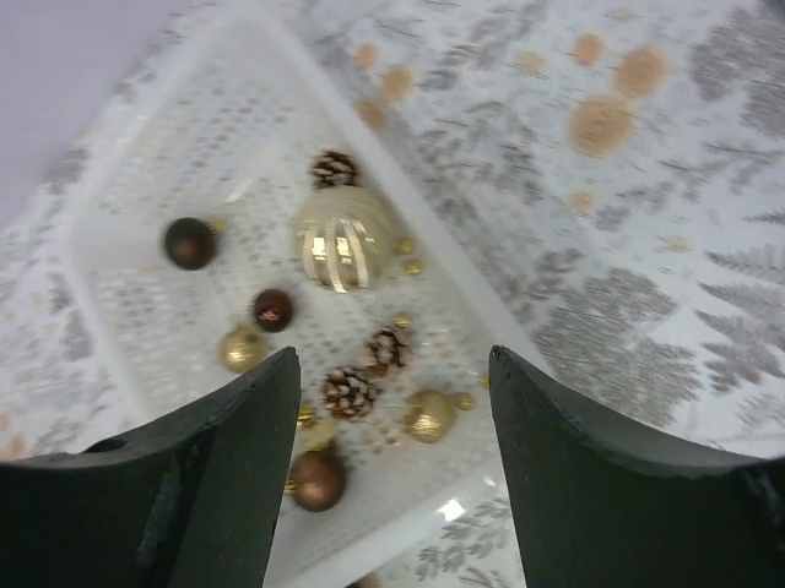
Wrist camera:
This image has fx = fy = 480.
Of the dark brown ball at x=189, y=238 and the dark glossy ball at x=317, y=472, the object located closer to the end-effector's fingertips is the dark glossy ball.
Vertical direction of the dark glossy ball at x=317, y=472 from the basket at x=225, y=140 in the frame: down
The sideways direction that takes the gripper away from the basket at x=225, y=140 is right.
